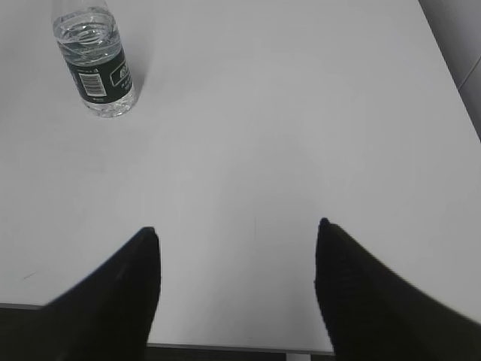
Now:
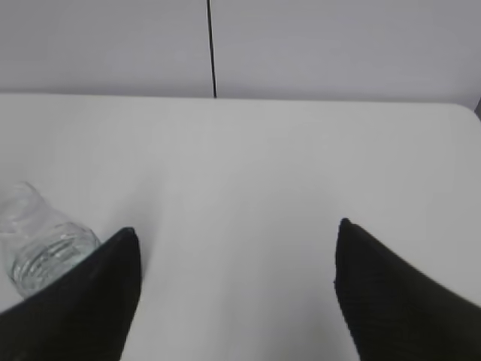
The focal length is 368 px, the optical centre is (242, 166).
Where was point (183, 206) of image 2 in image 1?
[170, 41]
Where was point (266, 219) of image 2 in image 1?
[237, 51]
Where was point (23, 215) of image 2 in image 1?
out of view
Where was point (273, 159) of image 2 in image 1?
[244, 14]
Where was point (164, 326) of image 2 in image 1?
[159, 108]
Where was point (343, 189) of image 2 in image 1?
[298, 35]
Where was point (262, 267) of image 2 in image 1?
[232, 78]
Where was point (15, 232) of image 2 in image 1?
out of view
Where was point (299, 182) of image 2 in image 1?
[264, 29]
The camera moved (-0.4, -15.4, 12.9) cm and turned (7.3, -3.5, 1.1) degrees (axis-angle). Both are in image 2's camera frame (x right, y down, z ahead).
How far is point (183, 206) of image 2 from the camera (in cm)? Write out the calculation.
Same point in image 1: (170, 41)
Lens distortion: small
Without the rotation = (170, 41) rotated by (-7.3, 3.5, -1.1) degrees = (193, 93)
Disparity in y = 93 - 206 = -113 px
Pixels from centre = 93 - 166 = -73 px
Depth = (focal length · move down - pixels from centre · move ahead) / disparity = (368 · (-15.4) - (-73) · 12.9) / (-113) = (-5667.2 - (-941.7)) / (-113) = -4725.5 / (-113) = 41.8 cm
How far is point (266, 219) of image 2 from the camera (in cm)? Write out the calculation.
Same point in image 1: (237, 51)
Lens distortion: small
Without the rotation = (237, 51) rotated by (-7.3, 3.5, -1.1) degrees = (258, 101)
Disparity in y = 101 - 219 = -118 px
Pixels from centre = 101 - 166 = -65 px
Depth = (focal length · move down - pixels from centre · move ahead) / disparity = (368 · (-15.4) - (-65) · 12.9) / (-118) = (-5667.2 - (-838.5)) / (-118) = -4828.7 / (-118) = 40.9 cm
